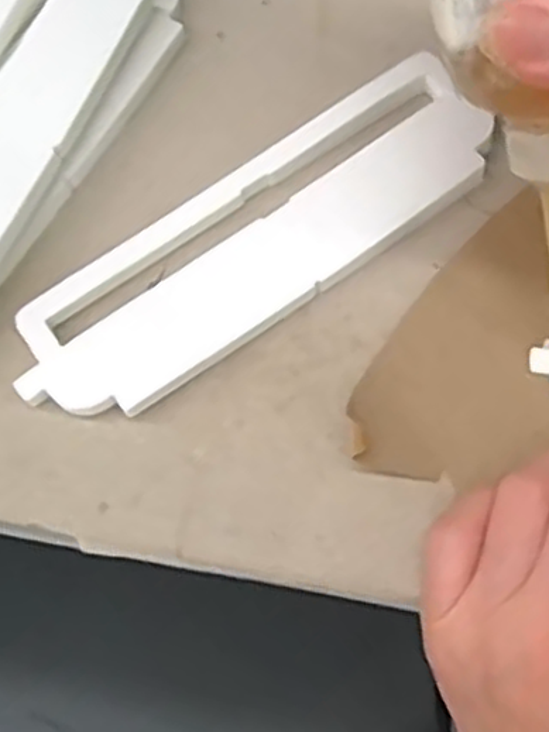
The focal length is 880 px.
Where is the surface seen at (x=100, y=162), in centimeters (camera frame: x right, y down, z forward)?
(-6.3, -7.5, 32.4)

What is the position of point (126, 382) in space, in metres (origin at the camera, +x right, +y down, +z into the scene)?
(-0.047, 0.005, 0.290)

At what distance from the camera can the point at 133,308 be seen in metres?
0.300

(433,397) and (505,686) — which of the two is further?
(433,397)

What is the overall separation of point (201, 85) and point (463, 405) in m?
0.154

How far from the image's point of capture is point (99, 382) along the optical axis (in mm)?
290

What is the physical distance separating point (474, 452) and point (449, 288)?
0.182 ft

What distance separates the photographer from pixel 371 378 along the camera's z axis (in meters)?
0.290

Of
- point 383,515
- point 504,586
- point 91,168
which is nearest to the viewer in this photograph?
point 504,586

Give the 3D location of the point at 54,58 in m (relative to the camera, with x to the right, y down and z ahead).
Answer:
(-0.078, -0.109, 0.311)

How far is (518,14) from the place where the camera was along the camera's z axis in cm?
20.4

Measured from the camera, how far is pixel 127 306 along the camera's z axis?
30.0 cm

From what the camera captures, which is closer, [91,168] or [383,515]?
[383,515]

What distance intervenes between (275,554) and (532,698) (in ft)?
0.279

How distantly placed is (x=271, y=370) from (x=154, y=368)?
38 millimetres

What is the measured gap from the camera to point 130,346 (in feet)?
0.968

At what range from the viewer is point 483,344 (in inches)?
11.49

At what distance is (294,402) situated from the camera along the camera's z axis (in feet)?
0.952

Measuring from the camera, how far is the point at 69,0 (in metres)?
0.316

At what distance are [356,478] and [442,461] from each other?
28mm

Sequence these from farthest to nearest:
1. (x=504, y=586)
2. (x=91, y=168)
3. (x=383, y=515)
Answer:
(x=91, y=168)
(x=383, y=515)
(x=504, y=586)

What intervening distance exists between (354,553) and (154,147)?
0.161 meters

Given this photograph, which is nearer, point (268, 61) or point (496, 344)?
point (496, 344)
